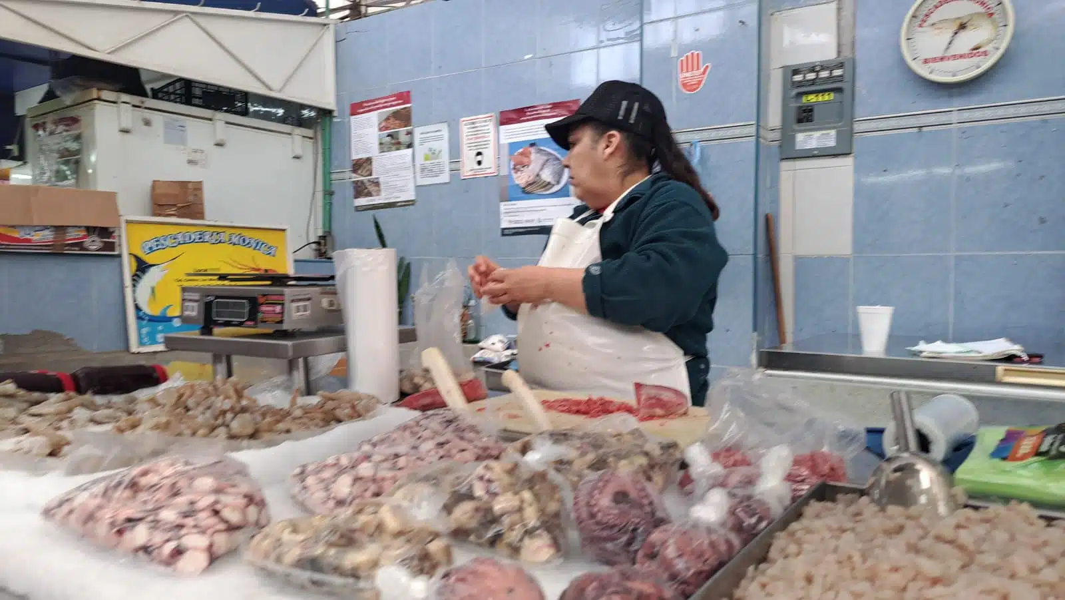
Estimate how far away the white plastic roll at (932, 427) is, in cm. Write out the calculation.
Edges: (886, 455), (972, 403)
True size ~ 18.4 cm
Size in pixels = sqrt((972 - 886)**2 + (455 - 403)**2) = 100 px
Focal length ~ 680 px
Depth = focal length * true size / size in pixels = 680 * 18.4 / 100 = 125.1 cm
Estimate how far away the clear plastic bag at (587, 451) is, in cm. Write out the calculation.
Edges: (514, 448), (682, 448)
True size ~ 23.3 cm
Size in pixels = 682 - 514 = 168 px
Depth = focal length * true size / size in pixels = 680 * 23.3 / 168 = 94.3 cm
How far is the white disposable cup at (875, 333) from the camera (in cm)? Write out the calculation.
Edges: (875, 305), (875, 356)
True size ~ 18.5 cm
Size in pixels = 356 - 305 = 51 px
Depth = focal length * true size / size in pixels = 680 * 18.5 / 51 = 246.7 cm
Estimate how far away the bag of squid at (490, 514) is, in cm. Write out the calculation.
Edges: (397, 487), (568, 544)
True size ~ 19.8 cm
Size in pixels = sqrt((568 - 397)**2 + (544 - 487)**2) = 180 px
Depth = focal length * true size / size in pixels = 680 * 19.8 / 180 = 74.8 cm
